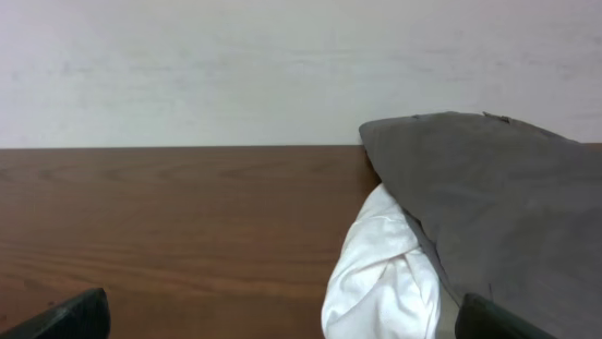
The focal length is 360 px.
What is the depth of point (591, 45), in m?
0.504
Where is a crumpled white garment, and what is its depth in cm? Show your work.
Pixel: (384, 290)
Endpoints: (328, 285), (441, 290)
Apparent span = √((441 − 328)² + (290 − 285)²) = 113 px
True span ≈ 9.2 cm
Distance = focal length × true span / apparent span = 360 × 9.2 / 113 = 29.3 cm
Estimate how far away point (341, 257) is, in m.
0.341
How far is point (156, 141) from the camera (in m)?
0.646
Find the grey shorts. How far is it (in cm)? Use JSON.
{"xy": [504, 203], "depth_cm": 32.2}
